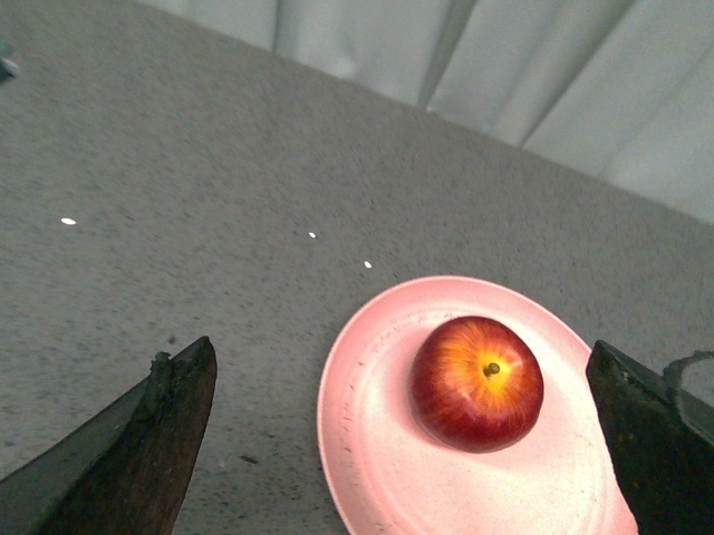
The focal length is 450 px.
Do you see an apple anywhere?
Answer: yes
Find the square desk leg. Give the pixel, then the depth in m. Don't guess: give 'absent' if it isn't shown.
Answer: absent
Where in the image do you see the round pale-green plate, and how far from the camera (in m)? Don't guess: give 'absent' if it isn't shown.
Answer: absent
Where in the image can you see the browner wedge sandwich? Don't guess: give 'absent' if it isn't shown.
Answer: absent
